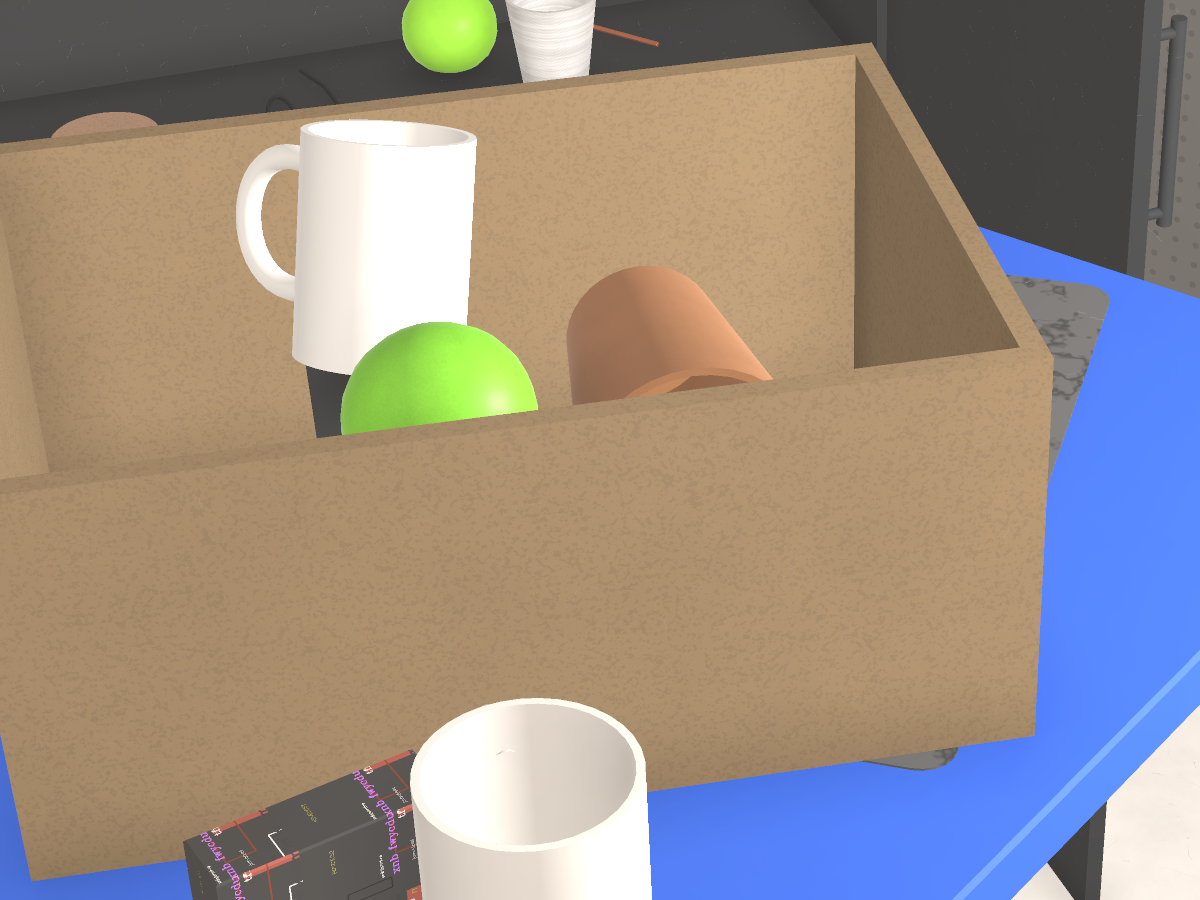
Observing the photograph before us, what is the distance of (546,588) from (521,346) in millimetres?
257

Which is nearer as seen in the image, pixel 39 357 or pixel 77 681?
pixel 77 681

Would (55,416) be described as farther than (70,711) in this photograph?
Yes

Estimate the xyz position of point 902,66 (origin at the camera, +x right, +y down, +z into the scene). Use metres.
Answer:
(0.243, -0.308, 2.260)

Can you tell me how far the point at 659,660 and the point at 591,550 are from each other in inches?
2.27

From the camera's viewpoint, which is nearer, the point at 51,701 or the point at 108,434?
the point at 51,701

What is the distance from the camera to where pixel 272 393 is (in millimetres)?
1229

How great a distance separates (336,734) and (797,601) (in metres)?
0.174

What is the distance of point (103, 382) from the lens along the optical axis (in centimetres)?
121.2

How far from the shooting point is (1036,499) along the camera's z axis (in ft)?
3.323

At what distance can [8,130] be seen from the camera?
2303 millimetres

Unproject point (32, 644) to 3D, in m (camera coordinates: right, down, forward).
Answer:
(-0.197, 0.067, 0.975)

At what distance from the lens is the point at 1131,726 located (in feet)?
3.544

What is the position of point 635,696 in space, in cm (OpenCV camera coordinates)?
(1.3, 9.0, 103.2)

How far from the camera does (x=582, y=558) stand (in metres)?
0.994

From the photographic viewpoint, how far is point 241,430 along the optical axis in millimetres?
1237

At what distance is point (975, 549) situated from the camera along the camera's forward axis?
3.349ft

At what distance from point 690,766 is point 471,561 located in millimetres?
131

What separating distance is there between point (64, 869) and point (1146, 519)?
0.473 m

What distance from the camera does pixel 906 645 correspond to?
1040 mm

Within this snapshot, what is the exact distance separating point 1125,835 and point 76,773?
1.518 metres
